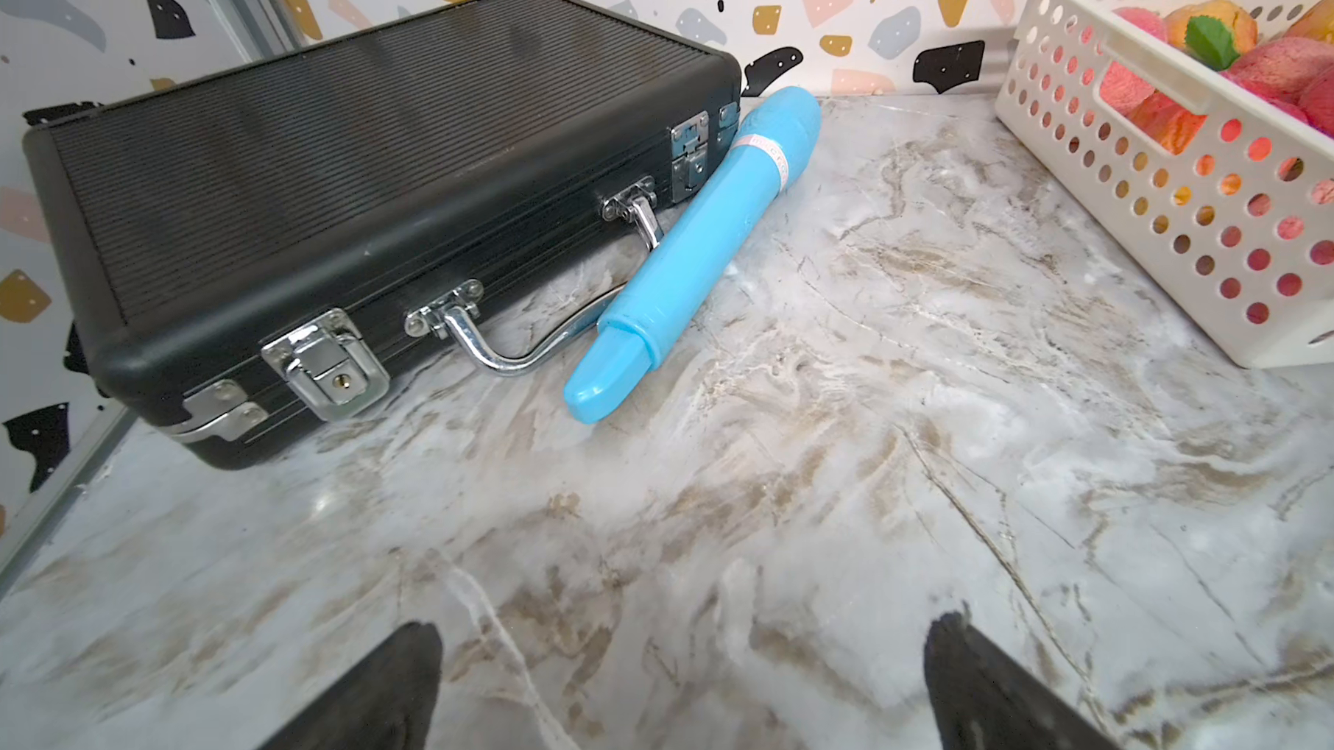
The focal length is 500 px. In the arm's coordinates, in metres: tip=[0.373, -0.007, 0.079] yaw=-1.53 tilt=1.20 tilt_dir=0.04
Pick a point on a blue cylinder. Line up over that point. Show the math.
Blue cylinder: at (696, 248)
Spot straight below the gripper: (684, 712)
Offset right in the picture ≈ 0.006 m
Offset up in the picture ≈ 0.162 m
Picture right, in the arm's axes = (cos(yaw), sin(yaw)) = (cos(-1.53), sin(-1.53)) = (0.041, -0.999)
Picture up, in the arm's axes = (-sin(yaw), cos(yaw)) = (0.999, 0.041)
Move = offset right · picture right + offset up · picture up = 0.006 · (0.041, -0.999) + 0.162 · (0.999, 0.041) = (0.162, 0.001) m
Goal = tip + move = (0.373, -0.007) + (0.162, 0.001) = (0.535, -0.006) m
Distance to move = √(0.162² + 0.001²) = 0.162 m
Lined up before the move (within 0.02 m)? 0.162 ≥ 0.02, so no
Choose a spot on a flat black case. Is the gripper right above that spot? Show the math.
Flat black case: at (366, 193)
Spot straight below the gripper: (684, 712)
Offset right in the picture ≈ -0.124 m
Offset up in the picture ≈ 0.151 m
Picture right, in the arm's axes = (cos(yaw), sin(yaw)) = (cos(-1.53), sin(-1.53)) = (0.041, -0.999)
Picture up, in the arm's axes = (-sin(yaw), cos(yaw)) = (0.999, 0.041)
Move = offset right · picture right + offset up · picture up = -0.124 · (0.041, -0.999) + 0.151 · (0.999, 0.041) = (0.146, 0.130) m
Goal = tip + move = (0.373, -0.007) + (0.146, 0.130) = (0.519, 0.123) m
Distance to move = √(0.146² + 0.130²) = 0.195 m
Lined up (within 0.02 m)? 0.195 ≥ 0.02, so no
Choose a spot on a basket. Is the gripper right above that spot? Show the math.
Basket: at (1177, 208)
Spot straight below the gripper: (684, 712)
Offset right in the picture ≈ 0.237 m
Offset up in the picture ≈ 0.183 m
Picture right, in the arm's axes = (cos(yaw), sin(yaw)) = (cos(-1.53), sin(-1.53)) = (0.041, -0.999)
Picture up, in the arm's axes = (-sin(yaw), cos(yaw)) = (0.999, 0.041)
Move = offset right · picture right + offset up · picture up = 0.237 · (0.041, -0.999) + 0.183 · (0.999, 0.041) = (0.193, -0.229) m
Goal = tip + move = (0.373, -0.007) + (0.193, -0.229) = (0.566, -0.236) m
Distance to move = √(0.193² + (-0.229)²) = 0.299 m
Lined up (within 0.02 m)? 0.299 ≥ 0.02, so no
